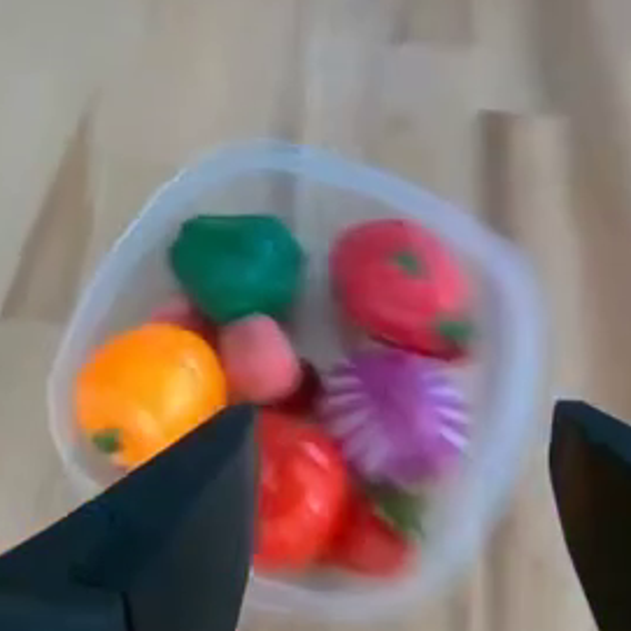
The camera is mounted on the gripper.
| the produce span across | 2.6 centimeters |
